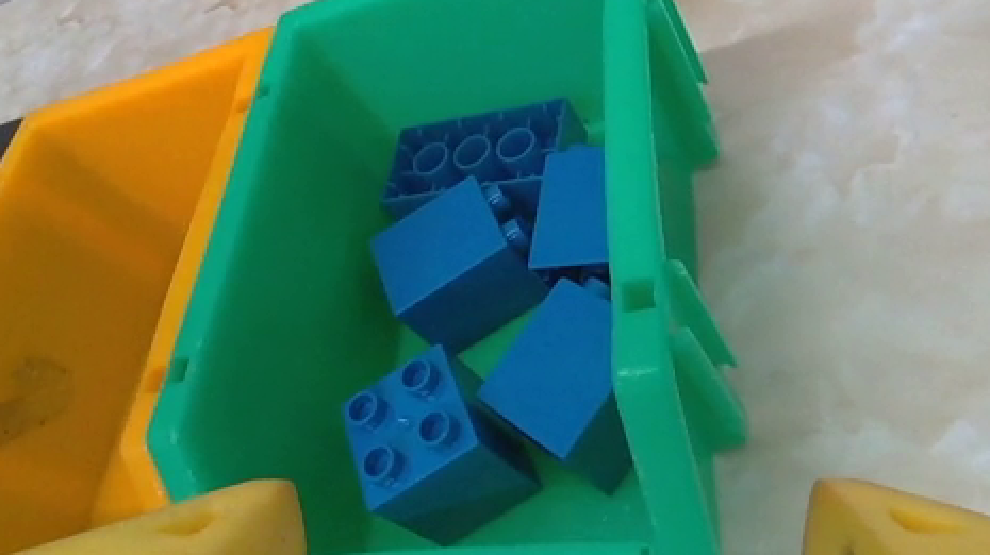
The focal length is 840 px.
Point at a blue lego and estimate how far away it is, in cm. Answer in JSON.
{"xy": [443, 468], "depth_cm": 19.7}
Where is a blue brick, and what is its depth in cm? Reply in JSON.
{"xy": [456, 277], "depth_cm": 23.6}
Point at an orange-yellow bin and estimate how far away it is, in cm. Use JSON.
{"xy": [11, 409], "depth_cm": 27.3}
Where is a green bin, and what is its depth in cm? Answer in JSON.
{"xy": [552, 11], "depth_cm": 24.5}
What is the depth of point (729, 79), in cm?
27.8
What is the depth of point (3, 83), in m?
0.542
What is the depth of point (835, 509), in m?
0.085
